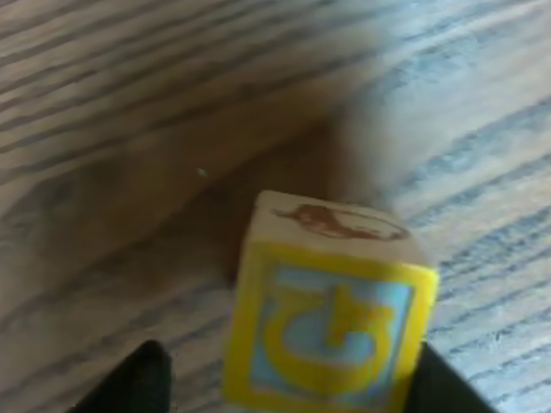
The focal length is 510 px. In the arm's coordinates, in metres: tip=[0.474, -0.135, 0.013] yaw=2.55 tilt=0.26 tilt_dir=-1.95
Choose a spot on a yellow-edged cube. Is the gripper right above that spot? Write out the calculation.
Yellow-edged cube: pixel (333, 321)
Spot straight below the gripper: (273, 368)
Error right in the image ≈ 0.010 m
Error up in the image ≈ 0.017 m
Image right, in the arm's axes = (cos(yaw), sin(yaw)) = (cos(2.55), sin(2.55)) = (-0.830, 0.558)
Image up, in the arm's axes = (-sin(yaw), cos(yaw)) = (-0.558, -0.830)
Move = error right × image right + error up × image up = 0.010 × (-0.830, 0.558) + 0.017 × (-0.558, -0.830) = (-0.018, -0.009) m
Goal = tip + move = (0.474, -0.135) + (-0.018, -0.009) = (0.456, -0.144) m
Distance to move = √((-0.018)² + (-0.009)²) = 0.02012 m
Lined up (within 0.02 m)? 0.02012 ≥ 0.02, so no
